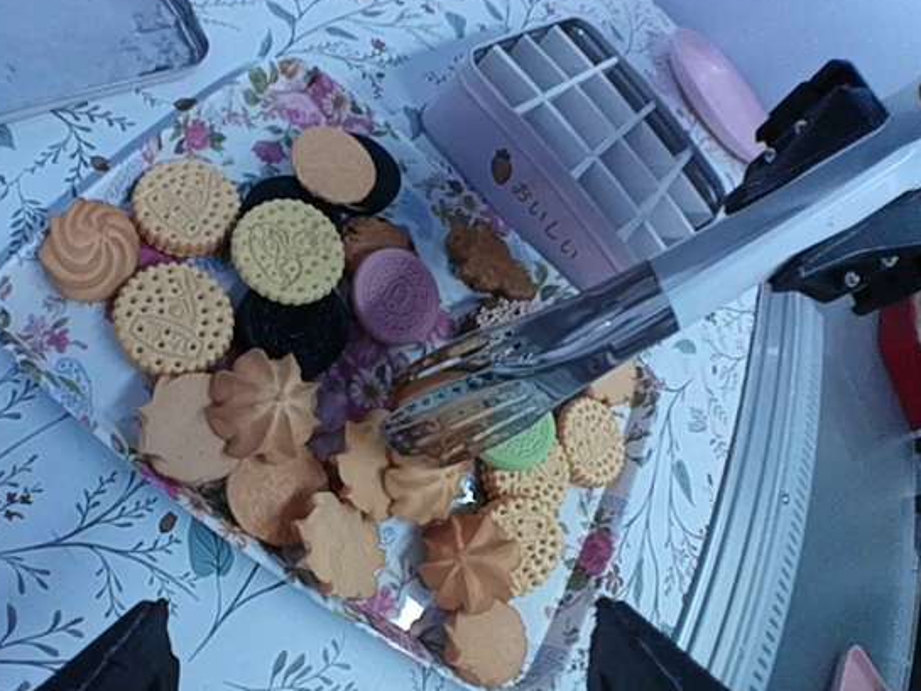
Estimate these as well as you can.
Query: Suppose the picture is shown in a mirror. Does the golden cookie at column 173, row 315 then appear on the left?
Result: no
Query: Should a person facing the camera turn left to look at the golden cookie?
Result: no
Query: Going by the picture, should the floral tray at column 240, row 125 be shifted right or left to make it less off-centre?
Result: right
